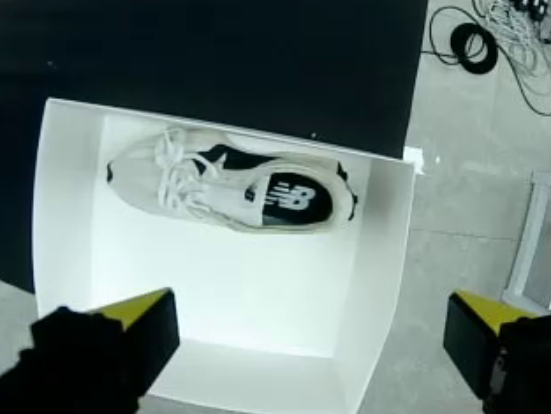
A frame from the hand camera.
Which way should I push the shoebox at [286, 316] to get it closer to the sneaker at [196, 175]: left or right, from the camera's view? Left.
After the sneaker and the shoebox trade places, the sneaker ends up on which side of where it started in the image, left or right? Right.
